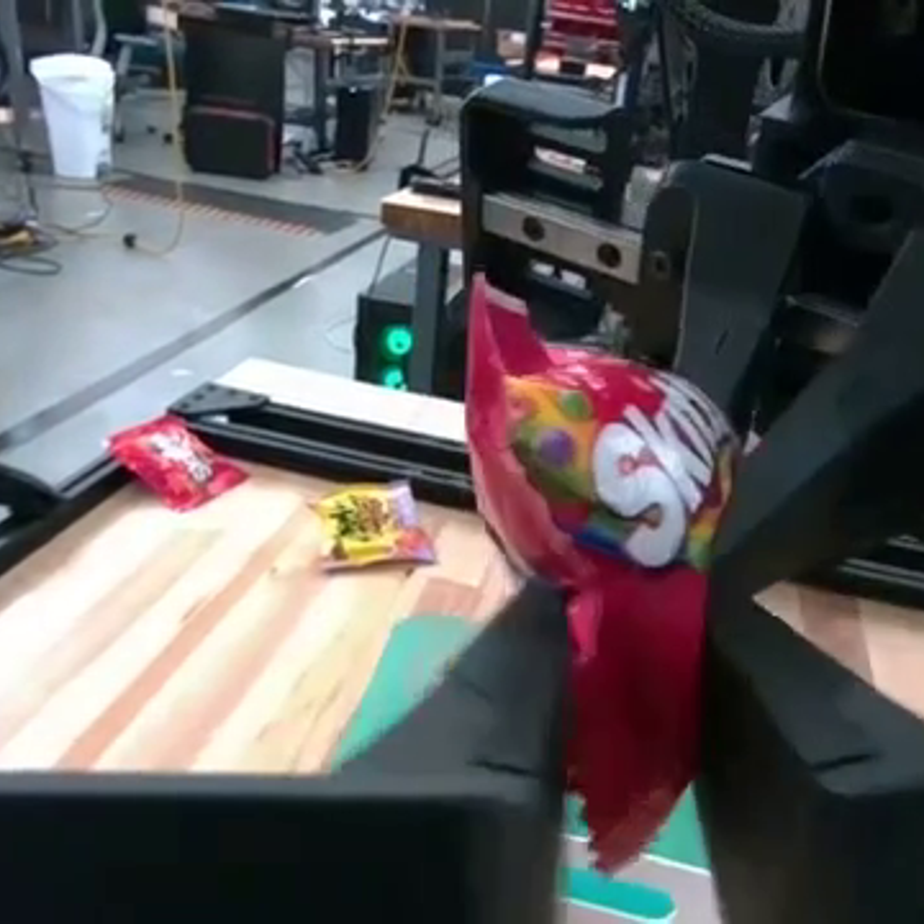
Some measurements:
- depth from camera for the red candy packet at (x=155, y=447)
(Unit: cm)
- approximately 62cm
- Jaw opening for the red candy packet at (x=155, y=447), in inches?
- approximately 2in
